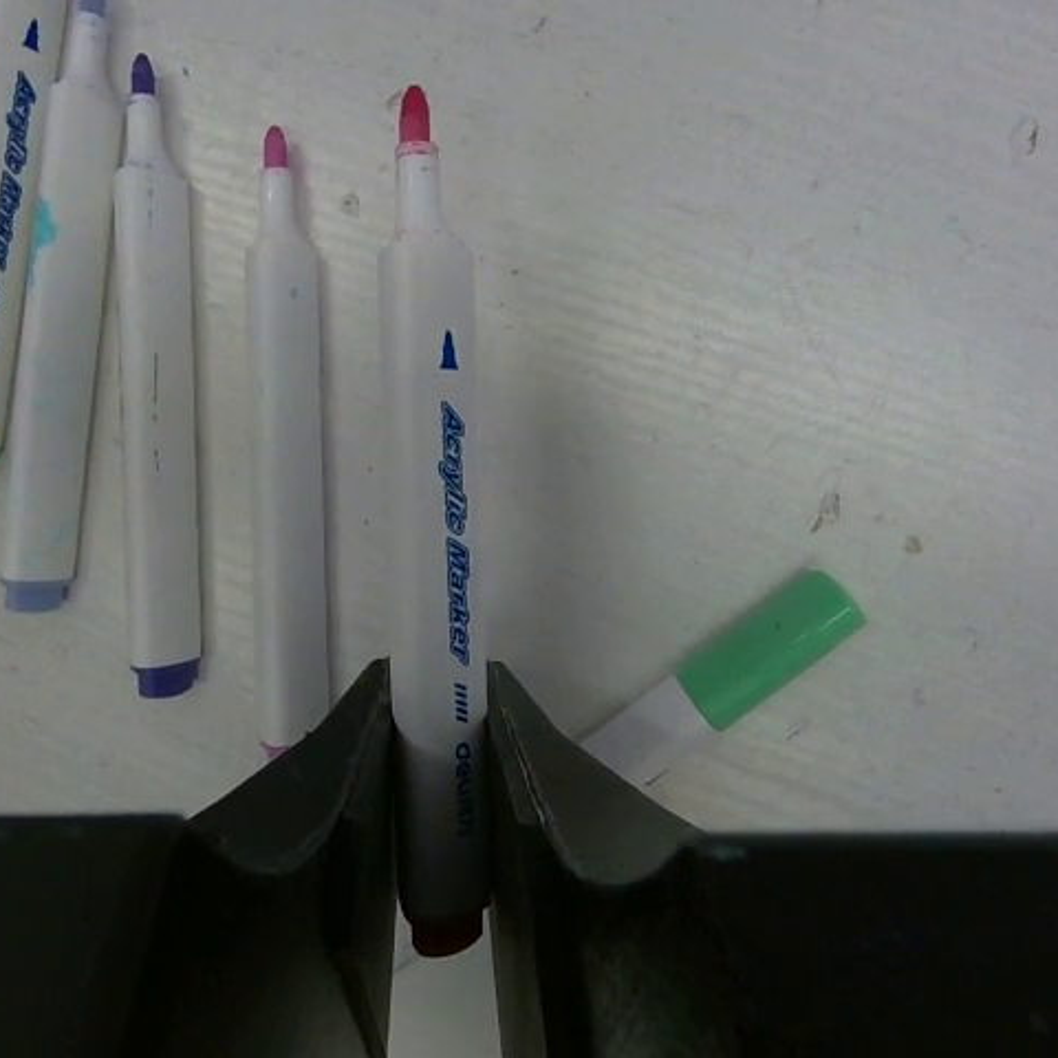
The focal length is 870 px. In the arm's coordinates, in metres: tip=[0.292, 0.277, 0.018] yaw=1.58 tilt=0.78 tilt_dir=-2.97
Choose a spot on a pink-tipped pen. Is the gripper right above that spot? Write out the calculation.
Pink-tipped pen: pixel (276, 144)
Going straight down, the gripper lands at: (447, 636)
Error right in the image ≈ -0.027 m
Error up in the image ≈ 0.086 m
Image right, in the arm's axes = (cos(yaw), sin(yaw)) = (cos(1.58), sin(1.58)) = (-0.009, 1.000)
Image up, in the arm's axes = (-sin(yaw), cos(yaw)) = (-1.000, -0.009)
Move = error right × image right + error up × image up = -0.027 × (-0.009, 1.000) + 0.086 × (-1.000, -0.009) = (-0.086, -0.028) m
Target = tip + move = (0.292, 0.277) + (-0.086, -0.028) = (0.206, 0.249) m
Distance to move = √((-0.086)² + (-0.028)²) = 0.090 m
Lined up (within 0.02 m)? 0.090 ≥ 0.02, so no
